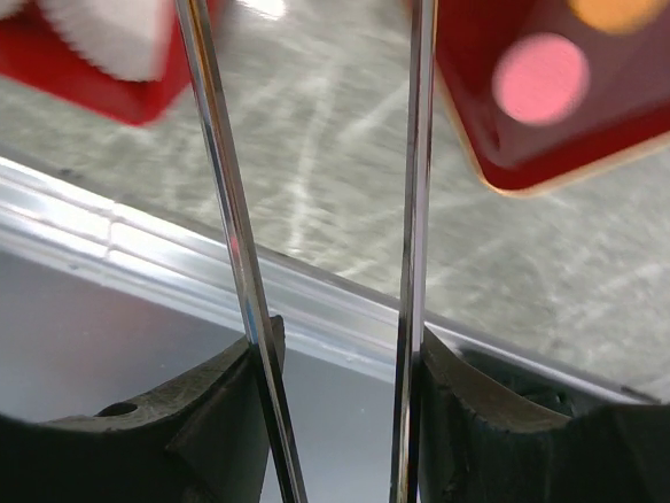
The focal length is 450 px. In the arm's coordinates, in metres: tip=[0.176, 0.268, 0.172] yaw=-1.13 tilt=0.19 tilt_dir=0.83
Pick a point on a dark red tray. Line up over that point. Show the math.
Dark red tray: pixel (579, 155)
Where the gripper would land: (371, 131)
Gap right in the picture ≈ 0.122 m
Gap up in the picture ≈ -0.007 m
Picture right, in the arm's axes = (cos(yaw), sin(yaw)) = (cos(-1.13), sin(-1.13)) = (0.427, -0.904)
Picture up, in the arm's axes = (-sin(yaw), cos(yaw)) = (0.904, 0.427)
Move = gap right · picture right + gap up · picture up = 0.122 · (0.427, -0.904) + (-0.007) · (0.904, 0.427) = (0.046, -0.113) m
Goal = tip + move = (0.176, 0.268) + (0.046, -0.113) = (0.222, 0.155) m
Distance to move = √(0.046² + (-0.113)²) = 0.122 m
Lined up before moving (within 0.02 m)? 0.122 ≥ 0.02, so no
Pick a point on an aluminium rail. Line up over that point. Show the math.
Aluminium rail: pixel (156, 246)
Where the gripper would land: (371, 131)
Gap right in the picture ≈ -0.163 m
Gap up in the picture ≈ -0.092 m
Picture right, in the arm's axes = (cos(yaw), sin(yaw)) = (cos(-1.13), sin(-1.13)) = (0.427, -0.904)
Picture up, in the arm's axes = (-sin(yaw), cos(yaw)) = (0.904, 0.427)
Move = gap right · picture right + gap up · picture up = -0.163 · (0.427, -0.904) + (-0.092) · (0.904, 0.427) = (-0.153, 0.108) m
Goal = tip + move = (0.176, 0.268) + (-0.153, 0.108) = (0.023, 0.376) m
Distance to move = √((-0.153)² + 0.108²) = 0.187 m
Lined up before moving (within 0.02 m)? 0.187 ≥ 0.02, so no
